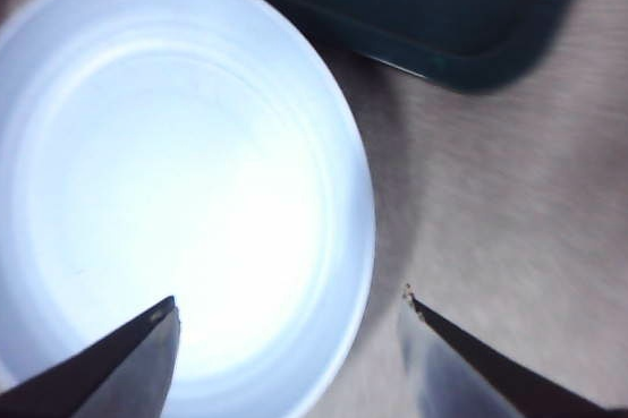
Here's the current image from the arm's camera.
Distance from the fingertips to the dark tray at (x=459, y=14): 0.125 m.
